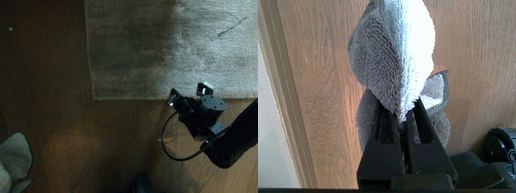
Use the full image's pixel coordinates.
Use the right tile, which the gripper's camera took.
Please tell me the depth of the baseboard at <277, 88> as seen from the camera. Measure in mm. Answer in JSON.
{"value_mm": 423}
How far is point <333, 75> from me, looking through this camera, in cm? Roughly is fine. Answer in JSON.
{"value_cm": 46}
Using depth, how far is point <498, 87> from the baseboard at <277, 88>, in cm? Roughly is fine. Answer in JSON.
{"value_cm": 57}
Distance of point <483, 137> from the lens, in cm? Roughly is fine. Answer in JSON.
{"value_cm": 54}
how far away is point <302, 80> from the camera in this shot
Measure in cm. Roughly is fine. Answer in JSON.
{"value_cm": 47}
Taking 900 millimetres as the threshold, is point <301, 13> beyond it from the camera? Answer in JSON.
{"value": false}
